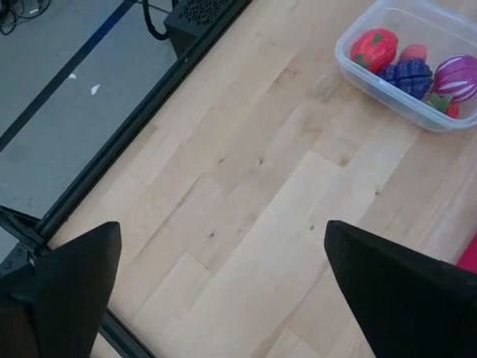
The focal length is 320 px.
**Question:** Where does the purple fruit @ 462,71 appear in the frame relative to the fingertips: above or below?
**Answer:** above

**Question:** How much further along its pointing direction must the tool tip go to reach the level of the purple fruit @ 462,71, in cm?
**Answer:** 27.3 cm

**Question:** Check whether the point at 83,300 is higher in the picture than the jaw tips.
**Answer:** no

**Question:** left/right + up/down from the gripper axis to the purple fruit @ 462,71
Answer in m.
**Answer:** right: 0.280 m / up: 0.051 m

